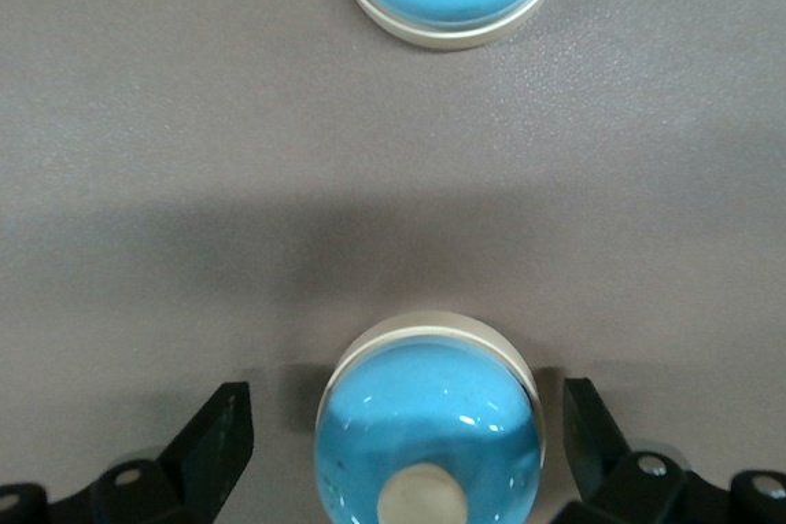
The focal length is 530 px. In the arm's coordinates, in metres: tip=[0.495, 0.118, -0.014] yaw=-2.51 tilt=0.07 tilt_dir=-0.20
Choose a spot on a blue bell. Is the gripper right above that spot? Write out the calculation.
Blue bell: at (428, 428)
Going straight down, the gripper lands at: (407, 390)
Gap right in the image ≈ 0.010 m
Gap up in the image ≈ 0.010 m (measured in the arm's xy plane; from this camera angle, the point appears below the landing spot)
Image right, in the arm's axes = (cos(yaw), sin(yaw)) = (cos(-2.51), sin(-2.51)) = (-0.807, -0.590)
Image up, in the arm's axes = (-sin(yaw), cos(yaw)) = (0.590, -0.807)
Move = gap right × image right + gap up × image up = 0.010 × (-0.807, -0.590) + 0.010 × (0.590, -0.807) = (-0.002, -0.014) m
Goal = tip + move = (0.495, 0.118) + (-0.002, -0.014) = (0.493, 0.104) m
Distance to move = √((-0.002)² + (-0.014)²) = 0.014 m
Lined up (within 0.02 m)? 0.014 < 0.02, so yes
